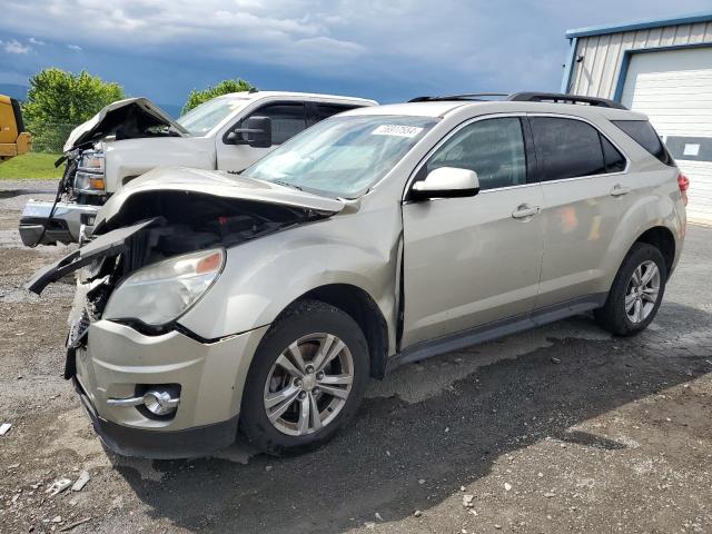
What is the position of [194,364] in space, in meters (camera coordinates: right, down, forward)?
(-0.69, 0.41, 2.43)

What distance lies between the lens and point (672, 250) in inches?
189

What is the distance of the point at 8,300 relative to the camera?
198 inches

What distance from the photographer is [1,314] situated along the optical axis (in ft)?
15.5

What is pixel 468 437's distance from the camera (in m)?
3.18

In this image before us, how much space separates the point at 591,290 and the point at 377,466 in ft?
7.55

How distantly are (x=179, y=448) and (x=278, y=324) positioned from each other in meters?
0.69

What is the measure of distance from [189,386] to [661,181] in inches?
155

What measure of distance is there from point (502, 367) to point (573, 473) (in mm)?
1267

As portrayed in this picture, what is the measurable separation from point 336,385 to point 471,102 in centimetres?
198

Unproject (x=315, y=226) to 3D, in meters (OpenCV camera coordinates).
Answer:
(-0.20, -0.20, 2.87)

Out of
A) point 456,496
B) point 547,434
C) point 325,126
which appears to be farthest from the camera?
point 325,126

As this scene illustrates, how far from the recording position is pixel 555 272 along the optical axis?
3918mm

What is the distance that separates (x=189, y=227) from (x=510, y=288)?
2.00 m

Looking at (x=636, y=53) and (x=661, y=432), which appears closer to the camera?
(x=661, y=432)

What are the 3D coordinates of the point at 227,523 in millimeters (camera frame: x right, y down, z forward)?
(-552, 1102, 2465)

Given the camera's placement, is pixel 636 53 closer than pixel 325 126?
No

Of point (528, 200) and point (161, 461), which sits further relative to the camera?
point (528, 200)

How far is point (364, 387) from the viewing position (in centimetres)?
308

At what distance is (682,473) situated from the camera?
293cm

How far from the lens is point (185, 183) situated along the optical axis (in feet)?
8.91

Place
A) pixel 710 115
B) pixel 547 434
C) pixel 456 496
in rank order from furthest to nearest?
1. pixel 710 115
2. pixel 547 434
3. pixel 456 496

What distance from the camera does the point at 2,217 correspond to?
8.97 meters
